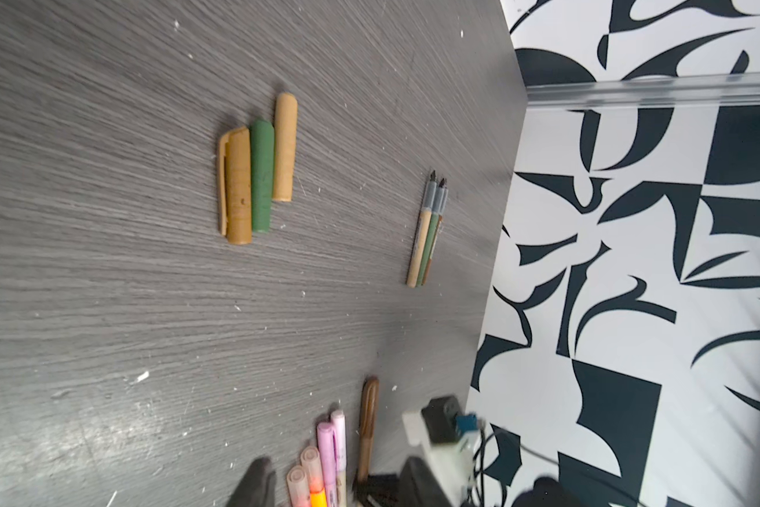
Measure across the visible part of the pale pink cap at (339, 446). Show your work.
Physical size ≈ 5.8 cm
Opposite edges: (337, 409), (341, 471)
Apparent size = √((341 − 337)² + (471 − 409)²) = 62 px
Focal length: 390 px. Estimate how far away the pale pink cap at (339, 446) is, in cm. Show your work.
Distance from the camera = focal length × physical size ÷ apparent size = 390 × 5.8 ÷ 62 = 36.5 cm
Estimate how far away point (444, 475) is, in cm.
34.0
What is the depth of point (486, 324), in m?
0.830
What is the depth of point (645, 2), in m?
0.545
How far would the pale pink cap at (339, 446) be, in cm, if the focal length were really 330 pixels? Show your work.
Distance from the camera = focal length × physical size ÷ apparent size = 330 × 5.8 ÷ 62 = 30.9 cm
